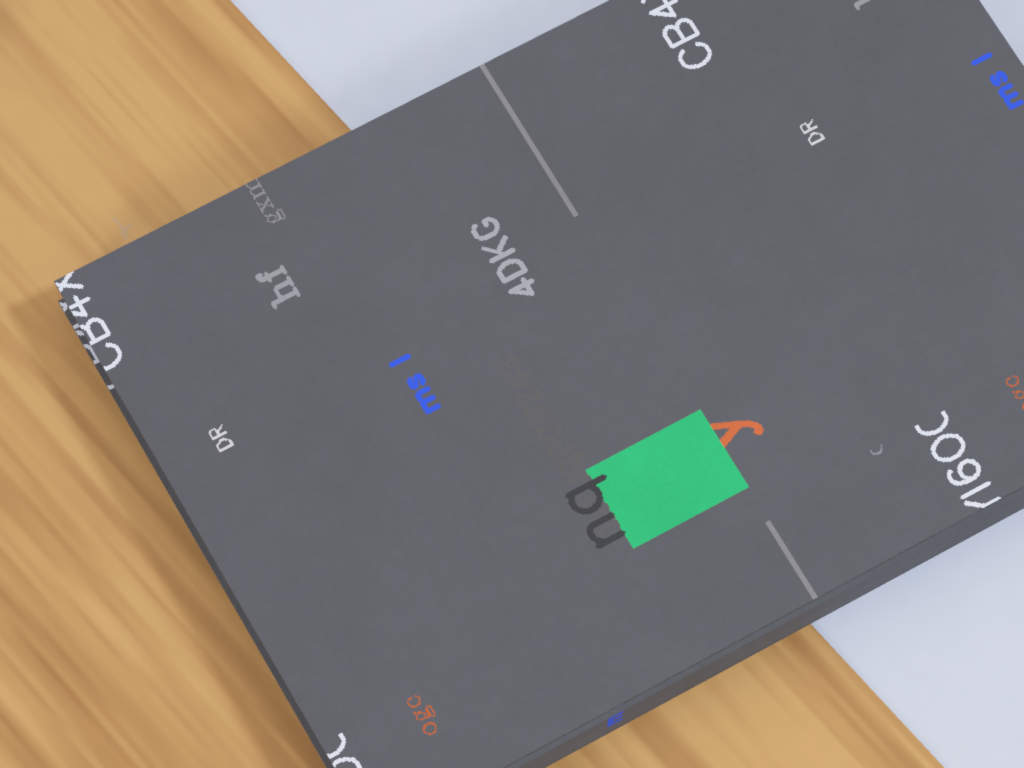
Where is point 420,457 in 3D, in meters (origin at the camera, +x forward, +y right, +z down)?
(0.811, -0.016, 0.013)

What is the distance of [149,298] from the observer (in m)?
0.822

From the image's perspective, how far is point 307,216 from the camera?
828 millimetres

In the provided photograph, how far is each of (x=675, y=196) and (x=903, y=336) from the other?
0.160ft

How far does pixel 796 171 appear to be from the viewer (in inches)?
32.77

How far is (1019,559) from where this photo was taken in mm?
816

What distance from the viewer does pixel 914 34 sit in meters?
0.843

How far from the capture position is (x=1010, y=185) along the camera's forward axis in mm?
832

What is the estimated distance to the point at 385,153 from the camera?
2.732 ft

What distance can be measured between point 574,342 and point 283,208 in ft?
0.192

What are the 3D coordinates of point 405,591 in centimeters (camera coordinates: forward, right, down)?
(80.1, -1.9, 3.6)

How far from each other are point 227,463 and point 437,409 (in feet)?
0.126

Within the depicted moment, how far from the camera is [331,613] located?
800mm

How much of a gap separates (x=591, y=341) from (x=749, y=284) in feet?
0.100

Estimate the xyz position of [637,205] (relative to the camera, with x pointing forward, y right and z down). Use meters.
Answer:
(0.829, 0.023, -0.032)

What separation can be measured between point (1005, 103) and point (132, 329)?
0.164m

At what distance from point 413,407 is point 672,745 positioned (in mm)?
76

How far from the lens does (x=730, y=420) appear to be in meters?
0.814
